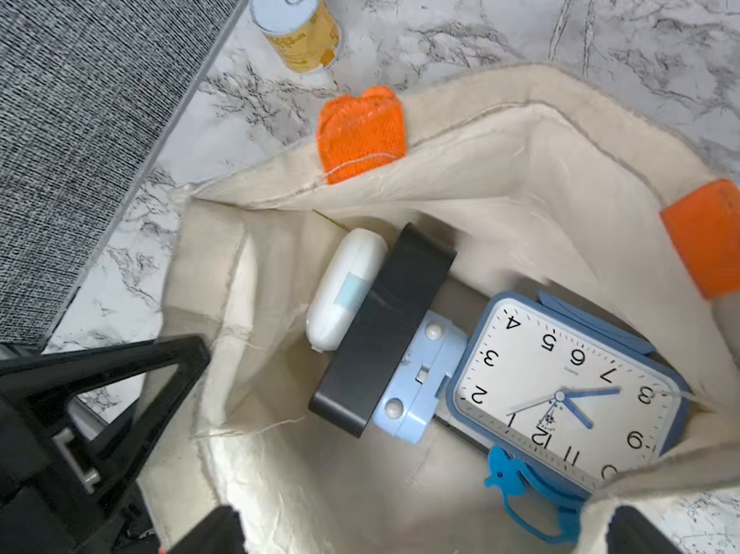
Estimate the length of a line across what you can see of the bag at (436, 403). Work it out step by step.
Physical size ≈ 25.4 cm
Edges: (157, 526), (696, 289)
Apparent size = √((696 − 157)² + (526 − 289)²) = 589 px
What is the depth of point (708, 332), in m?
0.172
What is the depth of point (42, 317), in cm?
52.1
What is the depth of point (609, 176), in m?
0.180
